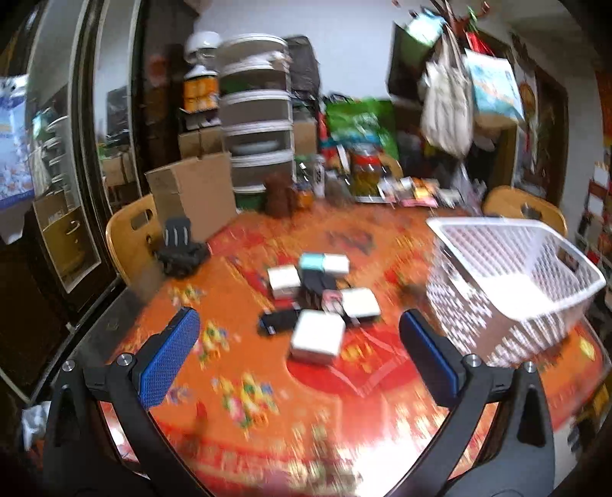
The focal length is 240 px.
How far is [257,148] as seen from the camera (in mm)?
794

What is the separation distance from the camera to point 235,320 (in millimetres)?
375

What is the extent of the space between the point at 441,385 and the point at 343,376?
0.24m

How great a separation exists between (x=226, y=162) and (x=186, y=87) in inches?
40.86

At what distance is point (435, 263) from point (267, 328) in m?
0.28

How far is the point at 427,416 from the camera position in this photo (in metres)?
0.20

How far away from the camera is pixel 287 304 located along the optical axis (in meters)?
0.41

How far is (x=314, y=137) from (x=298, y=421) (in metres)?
1.29

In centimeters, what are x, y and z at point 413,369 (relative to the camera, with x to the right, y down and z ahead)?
(15.6, 17.5, 26.5)

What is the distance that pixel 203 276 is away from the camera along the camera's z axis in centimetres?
49.2

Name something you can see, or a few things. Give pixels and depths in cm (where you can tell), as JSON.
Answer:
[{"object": "white perforated plastic basket", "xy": [513, 283]}, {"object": "white square block", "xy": [316, 341], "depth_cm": 28.0}]

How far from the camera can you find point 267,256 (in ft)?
1.83

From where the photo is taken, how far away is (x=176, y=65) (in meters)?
1.10

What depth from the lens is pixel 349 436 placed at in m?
0.20

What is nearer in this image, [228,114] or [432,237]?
[432,237]

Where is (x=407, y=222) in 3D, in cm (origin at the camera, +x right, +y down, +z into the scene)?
(34.0, -6.6, 69.8)

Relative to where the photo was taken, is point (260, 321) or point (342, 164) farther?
point (342, 164)

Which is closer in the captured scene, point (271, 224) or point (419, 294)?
point (419, 294)
